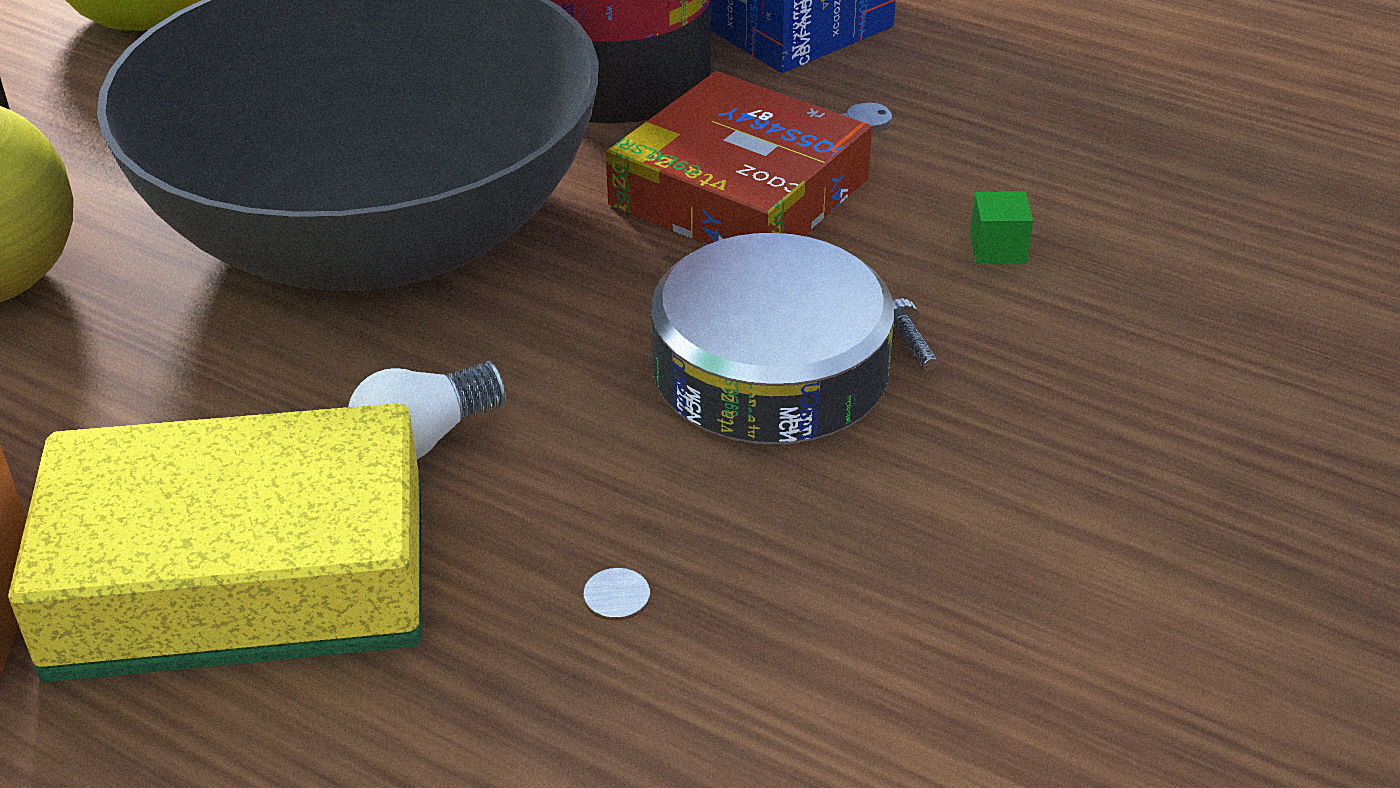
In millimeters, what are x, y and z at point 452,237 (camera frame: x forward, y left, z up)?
(610, 87, 55)

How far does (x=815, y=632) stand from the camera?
530 mm

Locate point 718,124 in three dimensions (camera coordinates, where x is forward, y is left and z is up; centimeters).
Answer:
(70.4, -0.8, 11.0)

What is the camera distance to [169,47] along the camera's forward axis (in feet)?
2.256

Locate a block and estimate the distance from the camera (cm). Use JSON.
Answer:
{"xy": [1001, 227], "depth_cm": 66.5}

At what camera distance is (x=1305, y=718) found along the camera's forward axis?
50.4 cm

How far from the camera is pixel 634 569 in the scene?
551 mm

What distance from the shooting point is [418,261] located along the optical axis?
615mm

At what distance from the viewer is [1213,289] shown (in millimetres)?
663

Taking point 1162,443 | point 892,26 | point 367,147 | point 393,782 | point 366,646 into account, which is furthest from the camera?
point 892,26

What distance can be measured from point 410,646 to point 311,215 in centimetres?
15.5

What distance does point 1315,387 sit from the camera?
61.8cm

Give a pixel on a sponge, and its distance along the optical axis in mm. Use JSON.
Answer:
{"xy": [221, 543], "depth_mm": 508}

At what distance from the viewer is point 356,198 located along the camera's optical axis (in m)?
0.705

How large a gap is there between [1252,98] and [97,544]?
1.734ft

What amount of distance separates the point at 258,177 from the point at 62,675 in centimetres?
25.9

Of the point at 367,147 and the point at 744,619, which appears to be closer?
the point at 744,619

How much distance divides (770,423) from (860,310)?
5.1cm

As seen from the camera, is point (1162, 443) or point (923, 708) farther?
point (1162, 443)
